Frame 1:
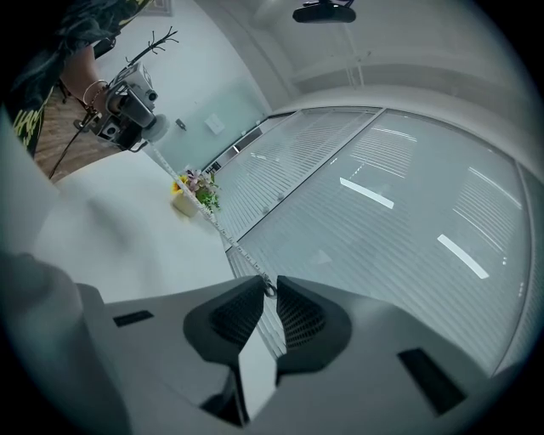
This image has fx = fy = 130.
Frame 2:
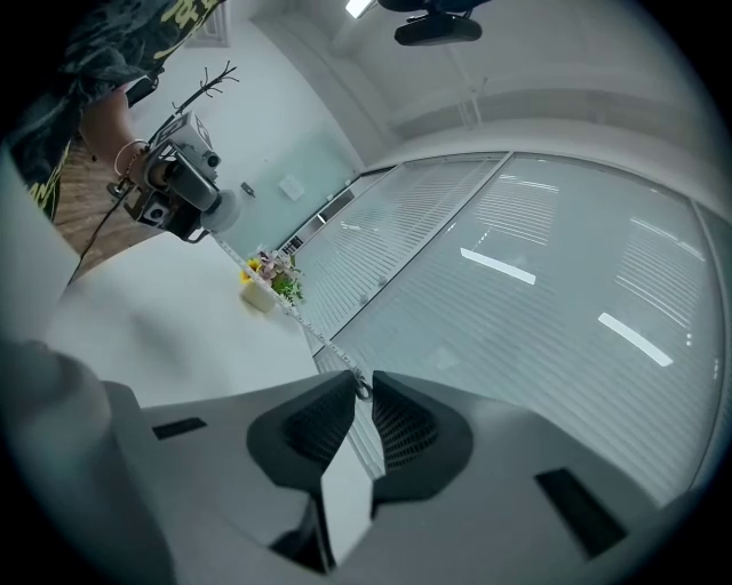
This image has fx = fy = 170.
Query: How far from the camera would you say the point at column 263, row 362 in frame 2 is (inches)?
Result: about 14.0 inches
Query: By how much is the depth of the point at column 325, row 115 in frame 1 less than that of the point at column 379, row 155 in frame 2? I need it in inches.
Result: 49.5 inches
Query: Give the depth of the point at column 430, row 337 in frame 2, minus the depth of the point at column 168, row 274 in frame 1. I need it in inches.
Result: 7.9 inches
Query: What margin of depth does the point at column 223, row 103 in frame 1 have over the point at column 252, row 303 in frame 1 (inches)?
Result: about 61.6 inches
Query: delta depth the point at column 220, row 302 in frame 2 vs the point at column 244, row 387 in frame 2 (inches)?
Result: about 4.6 inches
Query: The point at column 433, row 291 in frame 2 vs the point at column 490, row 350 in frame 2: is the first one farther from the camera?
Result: yes
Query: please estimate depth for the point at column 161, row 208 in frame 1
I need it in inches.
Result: about 14.6 inches
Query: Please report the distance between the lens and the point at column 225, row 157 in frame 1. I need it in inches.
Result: about 84.2 inches
